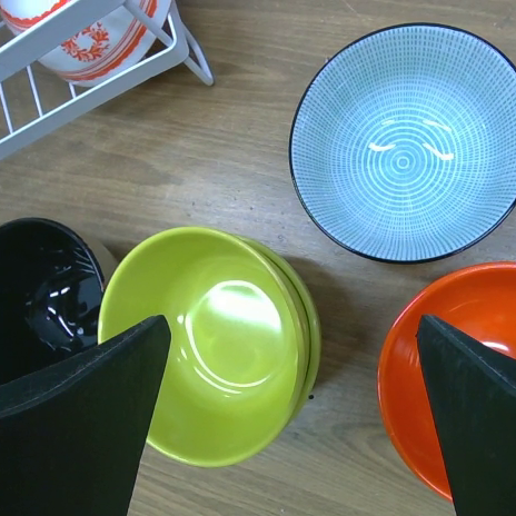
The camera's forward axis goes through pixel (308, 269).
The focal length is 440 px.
How far is the lime-green from the fingertips along the camera's axes (x forward, y left, z up)? Express x, y, z in cm as the signed offset from the fingertips to it. (10.1, 5.0, -3.0)
